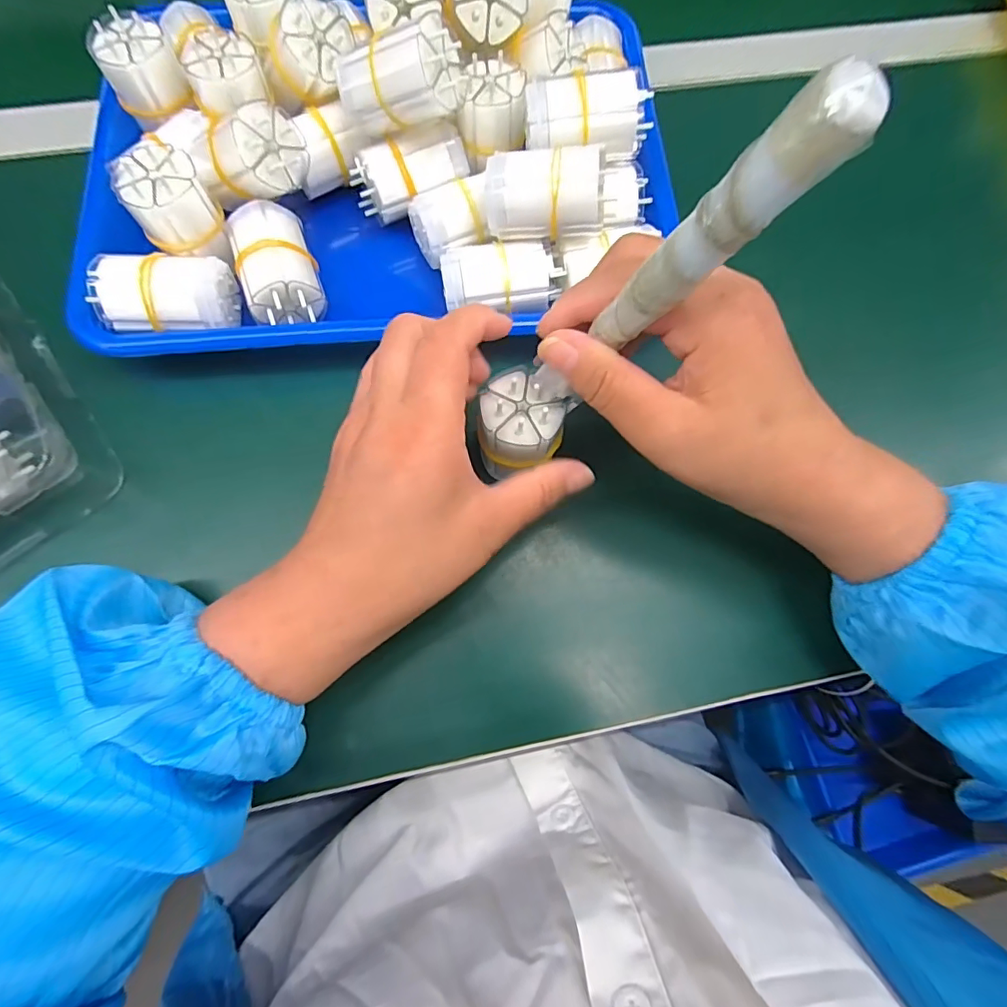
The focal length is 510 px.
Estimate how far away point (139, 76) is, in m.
0.267
